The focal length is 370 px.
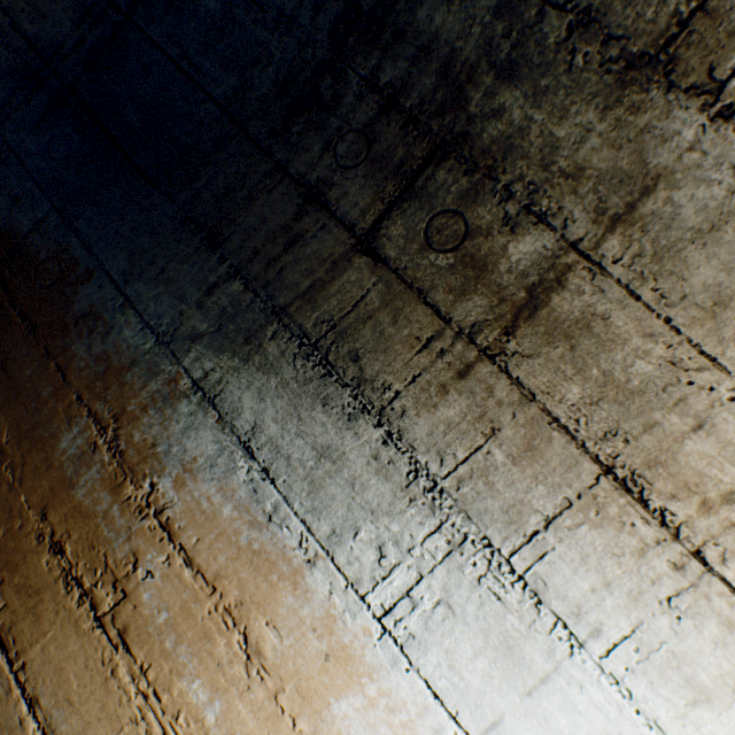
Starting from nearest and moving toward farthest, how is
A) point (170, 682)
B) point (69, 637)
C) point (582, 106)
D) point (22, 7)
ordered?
point (582, 106)
point (170, 682)
point (69, 637)
point (22, 7)

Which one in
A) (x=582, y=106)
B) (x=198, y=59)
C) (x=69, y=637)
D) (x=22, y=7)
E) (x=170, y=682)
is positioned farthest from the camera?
(x=22, y=7)

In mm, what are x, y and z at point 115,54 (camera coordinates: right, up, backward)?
(-940, 1167, -1370)

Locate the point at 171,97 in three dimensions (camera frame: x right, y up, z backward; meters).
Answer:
(-0.69, 0.95, -1.29)

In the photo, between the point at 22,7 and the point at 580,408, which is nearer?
the point at 580,408

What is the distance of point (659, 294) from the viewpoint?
82 cm

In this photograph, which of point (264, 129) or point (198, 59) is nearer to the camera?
point (264, 129)

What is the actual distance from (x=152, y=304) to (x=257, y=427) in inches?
21.8

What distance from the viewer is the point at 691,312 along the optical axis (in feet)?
2.61

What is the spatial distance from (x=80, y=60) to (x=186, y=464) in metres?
1.60

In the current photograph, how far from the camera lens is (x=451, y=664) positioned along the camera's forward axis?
895 mm

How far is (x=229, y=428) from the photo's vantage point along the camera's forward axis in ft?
3.57

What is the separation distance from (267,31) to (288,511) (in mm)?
1475

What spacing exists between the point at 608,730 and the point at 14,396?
6.33 ft

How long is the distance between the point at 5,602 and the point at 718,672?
6.32ft

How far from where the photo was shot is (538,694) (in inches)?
33.6

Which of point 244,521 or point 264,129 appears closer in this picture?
point 244,521

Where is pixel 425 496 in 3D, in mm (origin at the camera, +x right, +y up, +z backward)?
(151, -337, -959)

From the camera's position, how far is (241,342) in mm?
1119

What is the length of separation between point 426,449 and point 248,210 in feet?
3.01

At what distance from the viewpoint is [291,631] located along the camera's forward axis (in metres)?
0.98

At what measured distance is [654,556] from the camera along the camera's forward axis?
0.84 m

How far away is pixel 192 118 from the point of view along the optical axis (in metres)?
1.26
